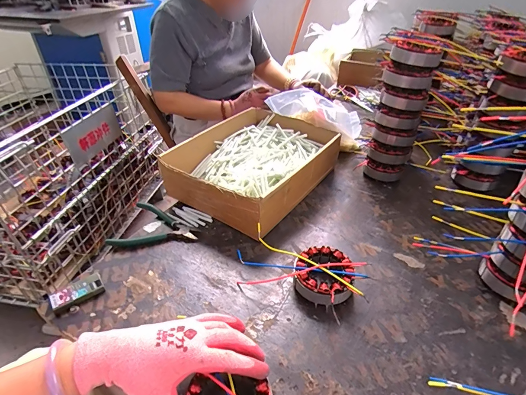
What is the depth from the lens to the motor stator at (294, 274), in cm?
47.8
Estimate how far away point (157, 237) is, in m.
0.557
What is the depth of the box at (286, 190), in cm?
67.9
